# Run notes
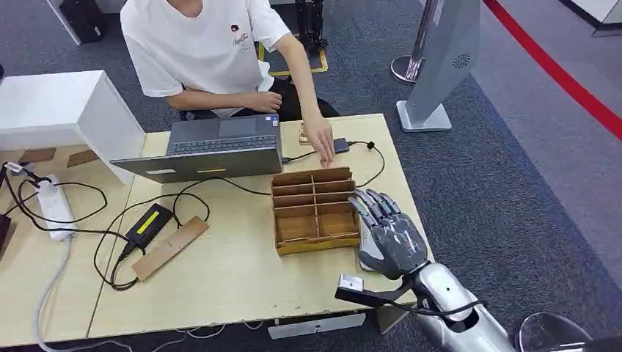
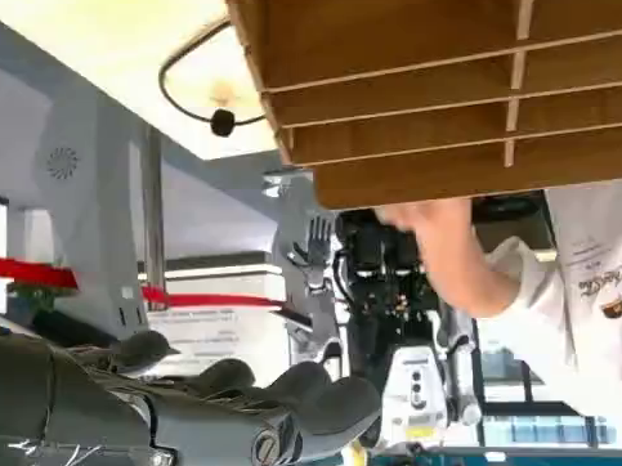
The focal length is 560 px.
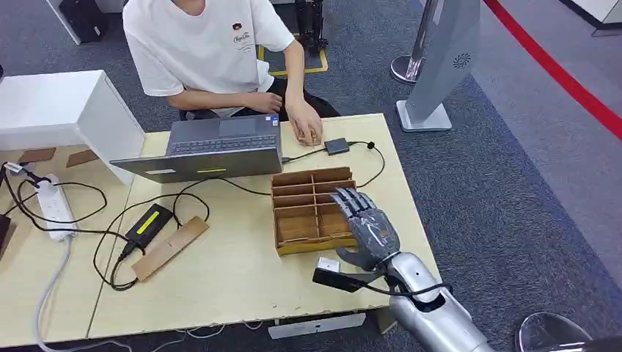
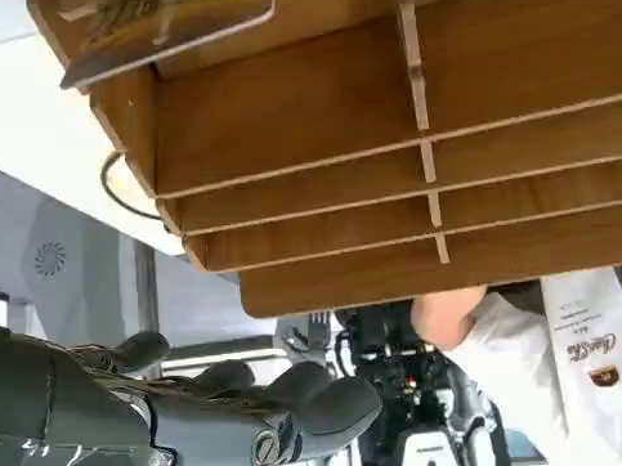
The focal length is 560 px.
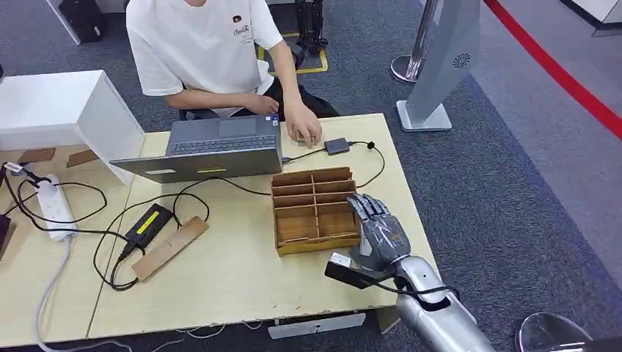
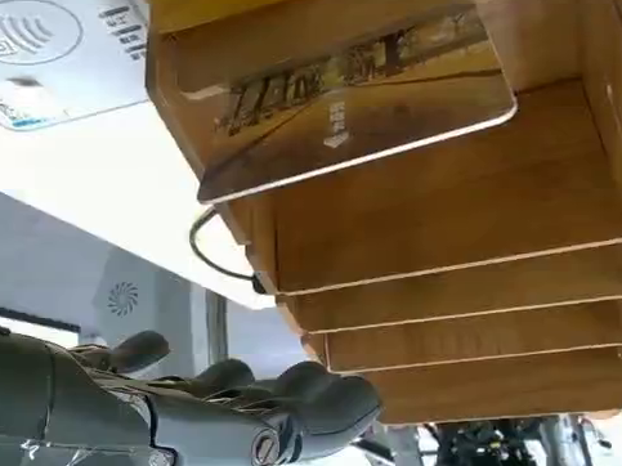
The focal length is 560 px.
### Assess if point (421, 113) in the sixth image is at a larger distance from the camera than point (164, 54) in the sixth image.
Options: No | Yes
No

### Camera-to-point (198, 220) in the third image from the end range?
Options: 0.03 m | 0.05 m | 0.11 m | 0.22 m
0.22 m

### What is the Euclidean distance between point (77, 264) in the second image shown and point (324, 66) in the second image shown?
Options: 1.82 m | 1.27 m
1.27 m

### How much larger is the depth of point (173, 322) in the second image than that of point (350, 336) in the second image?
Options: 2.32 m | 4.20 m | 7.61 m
4.20 m

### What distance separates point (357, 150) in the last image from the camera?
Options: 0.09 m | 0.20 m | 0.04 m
0.09 m

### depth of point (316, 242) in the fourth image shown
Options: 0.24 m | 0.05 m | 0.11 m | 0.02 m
0.24 m

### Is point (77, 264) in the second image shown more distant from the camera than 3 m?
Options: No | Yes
No

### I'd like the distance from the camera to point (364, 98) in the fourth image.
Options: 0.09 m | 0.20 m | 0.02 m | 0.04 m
0.20 m

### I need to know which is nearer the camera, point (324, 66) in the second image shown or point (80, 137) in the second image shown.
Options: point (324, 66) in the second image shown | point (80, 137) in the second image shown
point (324, 66) in the second image shown

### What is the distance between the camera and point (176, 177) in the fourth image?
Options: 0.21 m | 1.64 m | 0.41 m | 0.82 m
0.21 m

